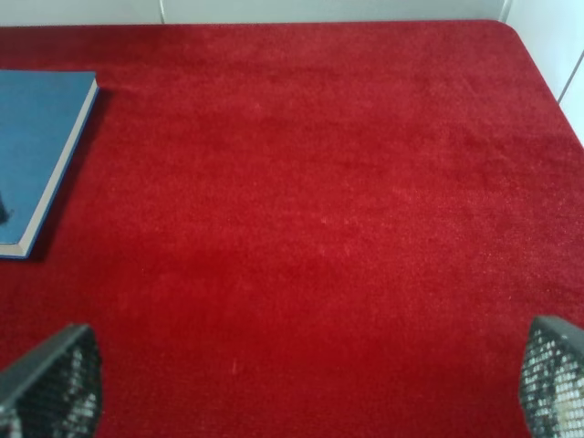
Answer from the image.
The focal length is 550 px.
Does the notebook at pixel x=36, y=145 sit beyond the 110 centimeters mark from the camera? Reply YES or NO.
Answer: NO
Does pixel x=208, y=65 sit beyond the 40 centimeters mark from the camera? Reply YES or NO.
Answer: YES
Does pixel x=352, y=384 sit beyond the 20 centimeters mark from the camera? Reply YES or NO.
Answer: YES
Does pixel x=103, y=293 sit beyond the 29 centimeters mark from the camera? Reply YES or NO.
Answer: YES
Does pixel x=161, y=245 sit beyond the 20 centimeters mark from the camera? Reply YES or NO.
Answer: YES
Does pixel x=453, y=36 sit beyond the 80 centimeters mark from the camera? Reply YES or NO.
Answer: NO
